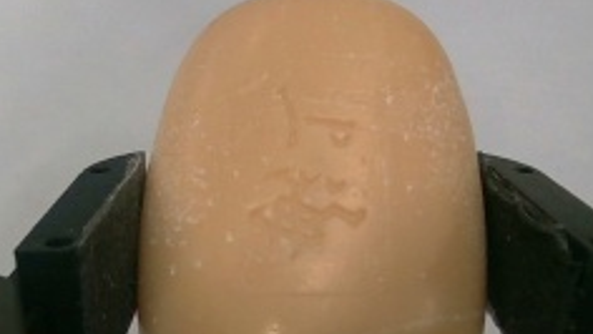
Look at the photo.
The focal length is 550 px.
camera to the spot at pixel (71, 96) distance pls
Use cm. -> 19.3
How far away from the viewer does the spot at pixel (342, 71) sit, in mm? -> 93
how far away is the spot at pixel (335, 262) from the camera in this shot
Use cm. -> 7.8
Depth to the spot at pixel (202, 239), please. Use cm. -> 8.3
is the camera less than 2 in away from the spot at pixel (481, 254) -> Nope
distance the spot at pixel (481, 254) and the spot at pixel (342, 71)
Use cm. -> 3.8
